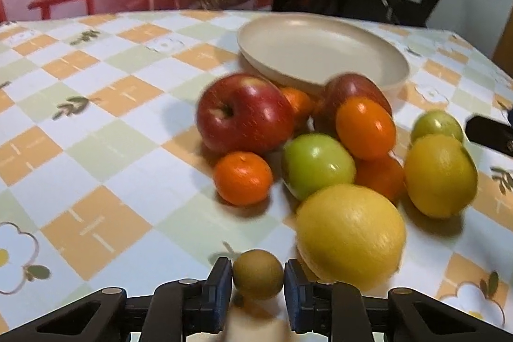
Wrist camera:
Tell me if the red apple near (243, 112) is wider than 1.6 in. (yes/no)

yes

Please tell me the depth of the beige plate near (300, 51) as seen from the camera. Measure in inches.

15.2

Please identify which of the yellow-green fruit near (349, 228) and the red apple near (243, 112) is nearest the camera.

yellow-green fruit

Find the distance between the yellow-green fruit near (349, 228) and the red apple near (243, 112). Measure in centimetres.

10.2

